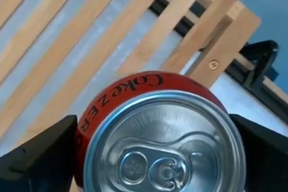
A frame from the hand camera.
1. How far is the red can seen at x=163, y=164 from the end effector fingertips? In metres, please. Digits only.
0.029
